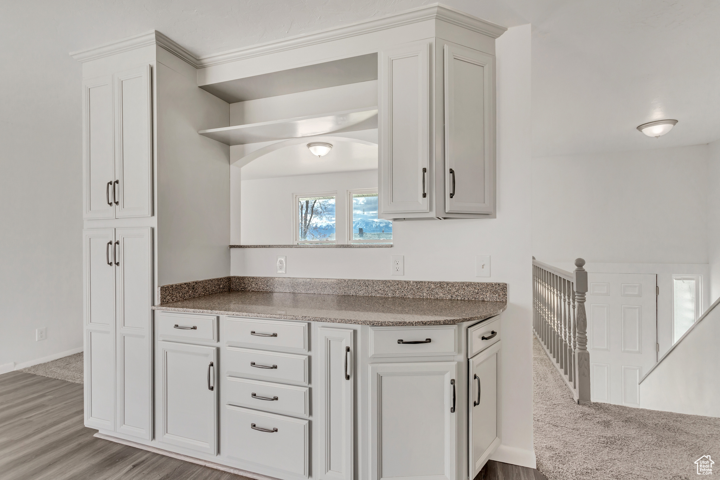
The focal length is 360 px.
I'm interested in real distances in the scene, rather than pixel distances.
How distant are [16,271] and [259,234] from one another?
3.86m

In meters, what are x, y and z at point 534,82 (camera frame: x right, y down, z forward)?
(1.33, -1.20, 2.77)

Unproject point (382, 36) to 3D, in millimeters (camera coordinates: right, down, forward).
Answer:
(125, -1134, 2029)

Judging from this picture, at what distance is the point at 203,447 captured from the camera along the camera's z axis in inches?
78.7

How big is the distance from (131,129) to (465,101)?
1978 mm

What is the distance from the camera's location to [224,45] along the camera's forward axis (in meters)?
2.26

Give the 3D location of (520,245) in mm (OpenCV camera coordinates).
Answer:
(905, 30, 2047)

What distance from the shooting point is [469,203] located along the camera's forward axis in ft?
6.42

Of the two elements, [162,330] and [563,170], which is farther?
[563,170]

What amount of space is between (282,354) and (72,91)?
9.46ft

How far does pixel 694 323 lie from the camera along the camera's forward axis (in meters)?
3.52

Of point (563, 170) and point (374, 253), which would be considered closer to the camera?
point (374, 253)

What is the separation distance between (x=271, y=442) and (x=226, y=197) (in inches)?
67.1

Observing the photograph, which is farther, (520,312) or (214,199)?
(214,199)

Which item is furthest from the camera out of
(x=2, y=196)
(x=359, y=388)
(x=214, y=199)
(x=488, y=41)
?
(x=2, y=196)

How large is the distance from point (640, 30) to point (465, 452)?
249cm

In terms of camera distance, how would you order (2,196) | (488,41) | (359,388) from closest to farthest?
(359,388) < (488,41) < (2,196)

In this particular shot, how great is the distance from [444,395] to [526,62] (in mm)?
1826

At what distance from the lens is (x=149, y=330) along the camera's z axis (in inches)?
84.4

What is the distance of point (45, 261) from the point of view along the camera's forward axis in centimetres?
388

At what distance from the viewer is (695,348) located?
344 cm

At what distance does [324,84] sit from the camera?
8.00ft

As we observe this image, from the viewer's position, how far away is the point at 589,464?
2.00 m
